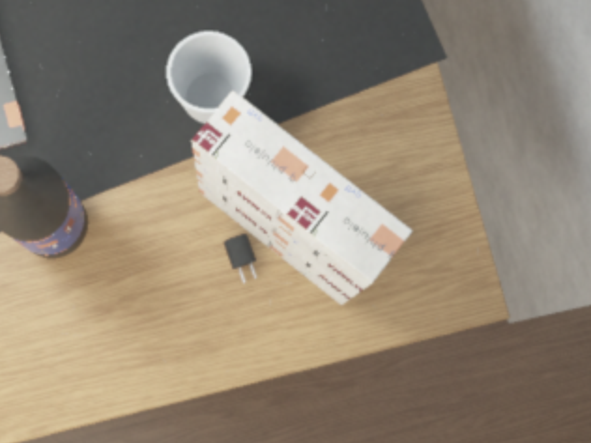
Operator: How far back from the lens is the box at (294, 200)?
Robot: approx. 1.001 m
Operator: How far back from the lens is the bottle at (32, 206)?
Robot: approx. 1.042 m
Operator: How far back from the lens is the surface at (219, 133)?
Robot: approx. 1.005 m
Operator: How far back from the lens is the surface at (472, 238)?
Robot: approx. 1.289 m
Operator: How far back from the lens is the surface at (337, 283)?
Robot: approx. 1.145 m
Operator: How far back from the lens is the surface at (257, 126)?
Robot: approx. 1.008 m
